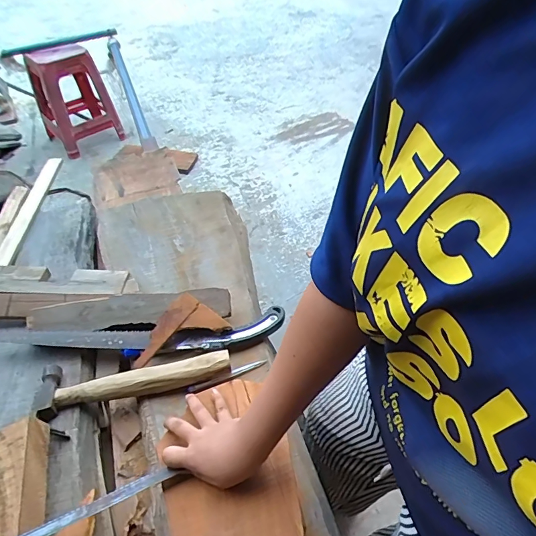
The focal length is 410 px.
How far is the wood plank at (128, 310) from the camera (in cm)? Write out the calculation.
Edges: (26, 319), (231, 302)
Actual size across the view ≈ 36.2 cm
Apparent size = √((231 − 26)² + (319 − 302)²) = 206 px
Distance from the camera = focal length × actual size ÷ apparent size = 410 × 36.2 ÷ 206 = 72.0 cm
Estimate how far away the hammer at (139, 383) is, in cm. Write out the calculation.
Edges: (51, 403), (229, 363)
Actual size across the view ≈ 29.2 cm
Apparent size = √((229 − 51)² + (403 − 363)²) = 182 px
Distance from the camera = focal length × actual size ÷ apparent size = 410 × 29.2 ÷ 182 = 65.8 cm
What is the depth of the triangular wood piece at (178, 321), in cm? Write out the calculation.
Edges: (132, 366), (229, 323)
Actual size across the view ≈ 18.0 cm
Apparent size = √((229 − 132)² + (366 − 323)²) = 106 px
Distance from the camera = focal length × actual size ÷ apparent size = 410 × 18.0 ÷ 106 = 69.6 cm
